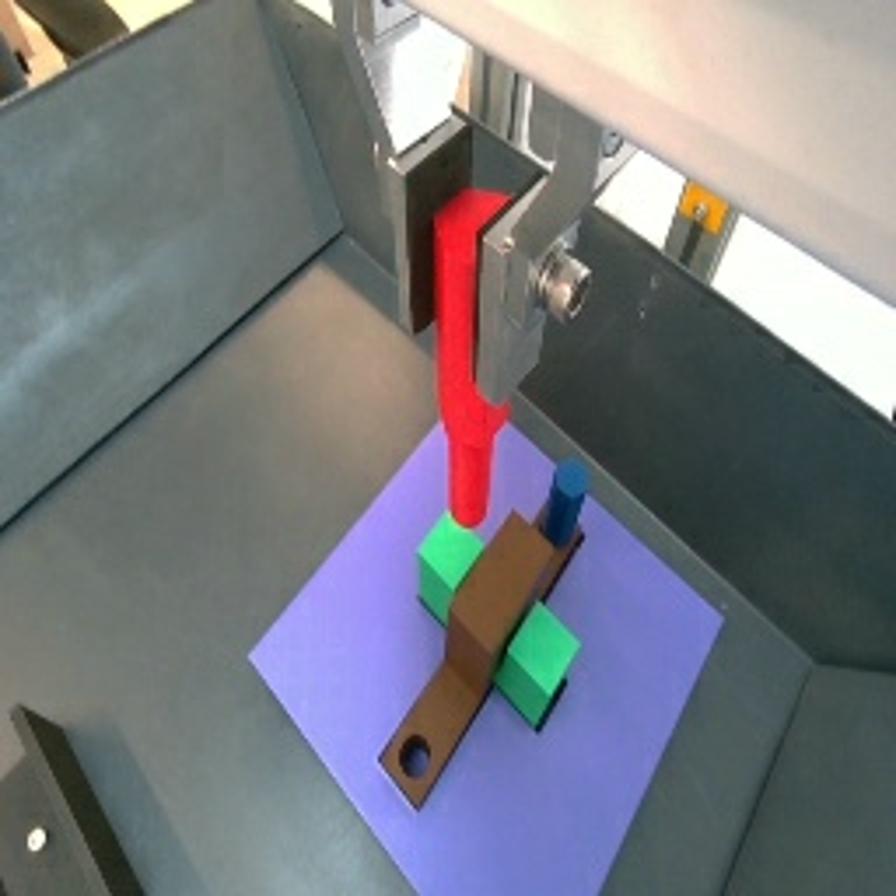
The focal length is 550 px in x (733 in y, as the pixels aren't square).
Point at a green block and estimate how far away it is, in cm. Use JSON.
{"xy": [533, 670], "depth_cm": 30.4}
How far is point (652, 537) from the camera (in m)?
0.458
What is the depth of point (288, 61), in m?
0.552
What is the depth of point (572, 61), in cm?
7.1
